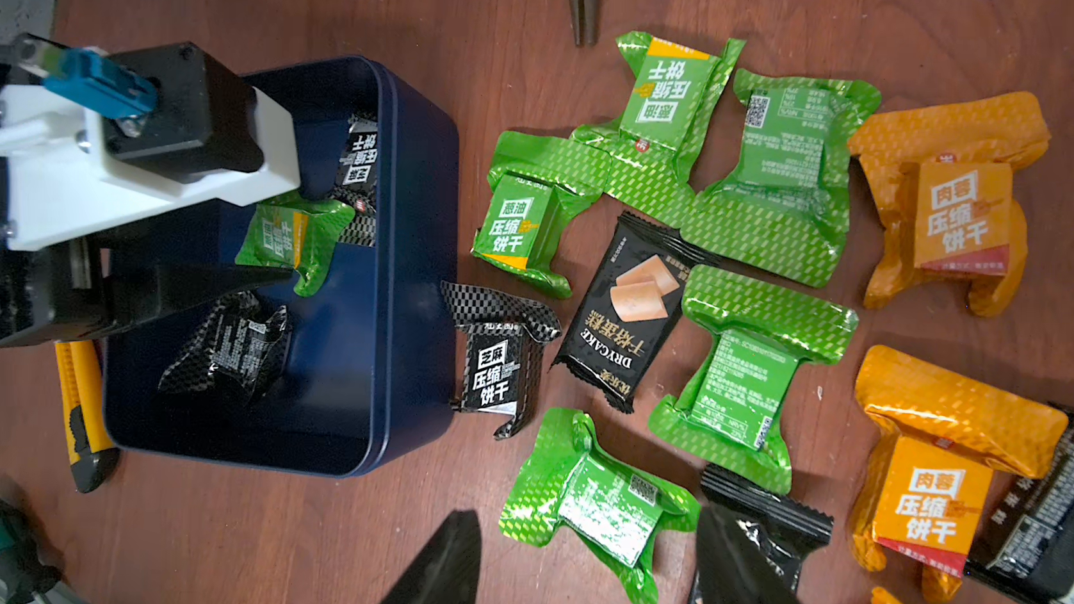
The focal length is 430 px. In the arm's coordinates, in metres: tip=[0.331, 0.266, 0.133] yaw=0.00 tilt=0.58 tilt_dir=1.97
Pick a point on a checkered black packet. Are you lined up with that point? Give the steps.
Checkered black packet: at (511, 326)
Going straight down, the gripper lands at: (654, 433)
Error right in the picture ≈ -0.072 m
Error up in the picture ≈ 0.044 m
Picture right, in the arm's axes = (cos(yaw), sin(yaw)) = (cos(0.00), sin(0.00)) = (1.000, 0.000)
Picture up, in the arm's axes = (-sin(yaw), cos(yaw)) = (0.000, 1.000)
Move = error right × picture right + error up × picture up = -0.072 × (1.000, 0.000) + 0.044 × (0.000, 1.000) = (-0.072, 0.044) m
Goal = tip + move = (0.331, 0.266) + (-0.072, 0.044) = (0.259, 0.310) m
Length of the move = √((-0.072)² + 0.044²) = 0.084 m
Lined up (within 0.02 m)? 0.084 ≥ 0.02, so no
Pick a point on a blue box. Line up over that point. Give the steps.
Blue box: at (357, 403)
Going straight down, the gripper lands at: (654, 433)
Error right in the picture ≈ -0.179 m
Error up in the picture ≈ 0.000 m
Picture right, in the arm's axes = (cos(yaw), sin(yaw)) = (cos(0.00), sin(0.00)) = (1.000, 0.000)
Picture up, in the arm's axes = (-sin(yaw), cos(yaw)) = (0.000, 1.000)
Move = error right × picture right + error up × picture up = -0.179 × (1.000, 0.000) + 0.000 × (0.000, 1.000) = (-0.179, 0.000) m
Goal = tip + move = (0.331, 0.266) + (-0.179, 0.000) = (0.152, 0.266) m
Length of the move = √((-0.179)² + 0.000²) = 0.179 m
Lined up before the move (within 0.02 m)? 0.179 ≥ 0.02, so no
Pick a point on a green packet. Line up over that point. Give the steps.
Green packet: at (775, 328)
Going straight down, the gripper lands at: (654, 433)
Error right in the picture ≈ 0.052 m
Error up in the picture ≈ 0.044 m
Picture right, in the arm's axes = (cos(yaw), sin(yaw)) = (cos(0.00), sin(0.00)) = (1.000, 0.000)
Picture up, in the arm's axes = (-sin(yaw), cos(yaw)) = (0.000, 1.000)
Move = error right × picture right + error up × picture up = 0.052 × (1.000, 0.000) + 0.044 × (0.000, 1.000) = (0.052, 0.044) m
Goal = tip + move = (0.331, 0.266) + (0.052, 0.044) = (0.383, 0.310) m
Length of the move = √(0.052² + 0.044²) = 0.068 m
Lined up before the move (within 0.02 m)? 0.068 ≥ 0.02, so no
